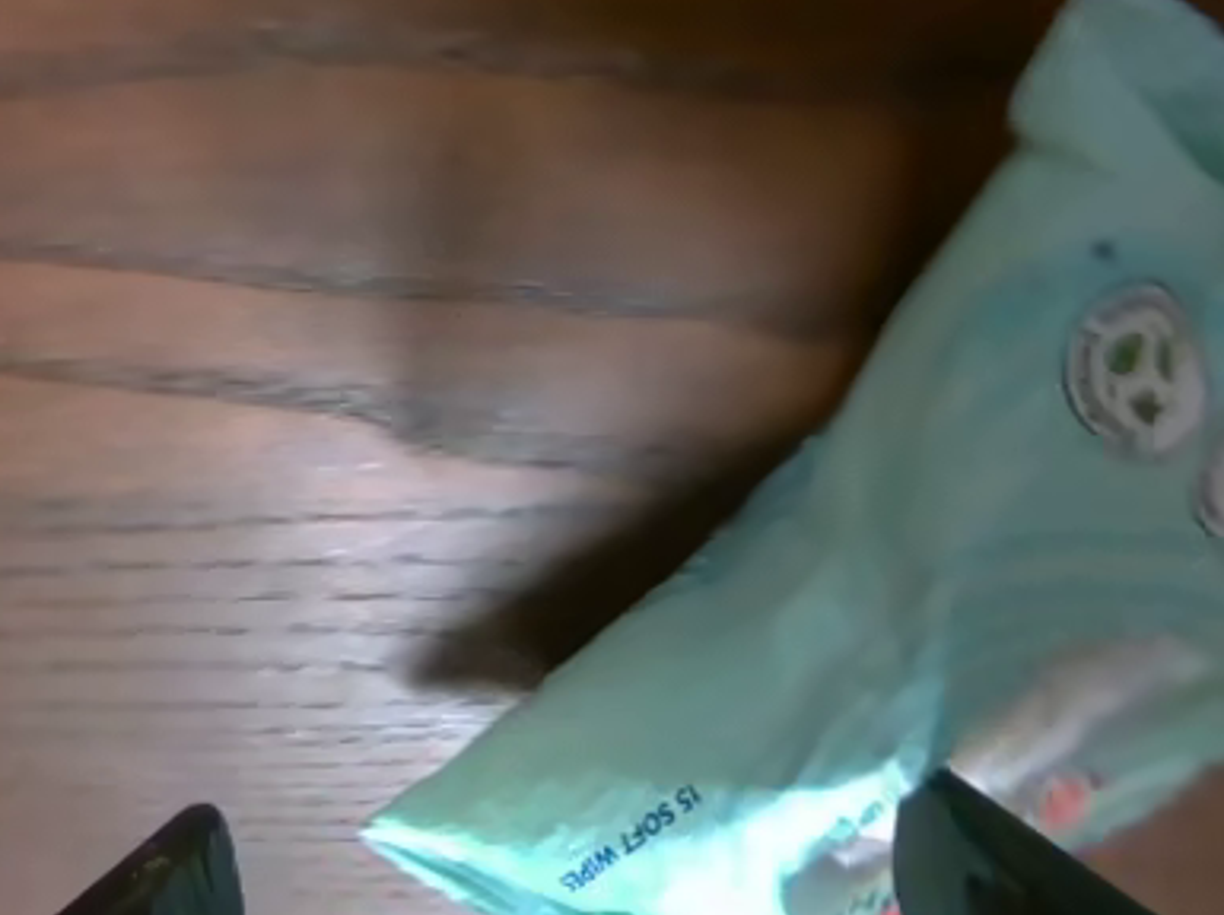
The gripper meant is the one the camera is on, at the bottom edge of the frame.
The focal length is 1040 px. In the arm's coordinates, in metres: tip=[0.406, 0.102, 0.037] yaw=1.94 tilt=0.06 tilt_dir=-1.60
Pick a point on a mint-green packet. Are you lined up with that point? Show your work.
Mint-green packet: at (1168, 494)
Going straight down, the gripper lands at: (543, 736)
Error right in the image ≈ 0.058 m
Error up in the image ≈ 0.031 m
Image right, in the arm's axes = (cos(yaw), sin(yaw)) = (cos(1.94), sin(1.94)) = (-0.361, 0.933)
Image up, in the arm's axes = (-sin(yaw), cos(yaw)) = (-0.933, -0.361)
Move = error right * image right + error up * image up = 0.058 * (-0.361, 0.933) + 0.031 * (-0.933, -0.361) = (-0.050, 0.043) m
Goal = tip + move = (0.406, 0.102) + (-0.050, 0.043) = (0.356, 0.145) m
Length of the move = sqrt((-0.050)^2 + 0.043^2) = 0.066 m
Lined up (within 0.02 m)? 0.066 >= 0.02, so no
